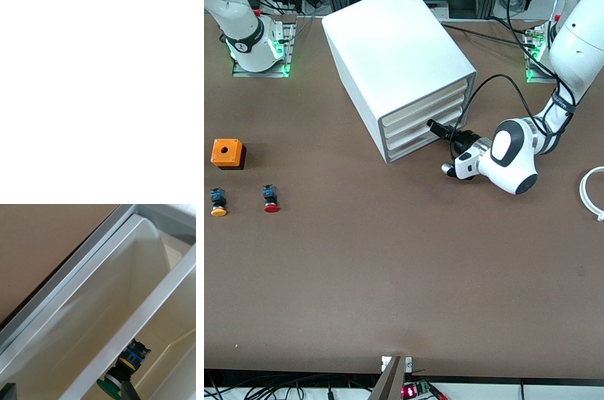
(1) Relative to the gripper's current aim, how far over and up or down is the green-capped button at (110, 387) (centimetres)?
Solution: 4.7 right, 3.1 down
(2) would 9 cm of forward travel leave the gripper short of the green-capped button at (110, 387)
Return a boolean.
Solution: false
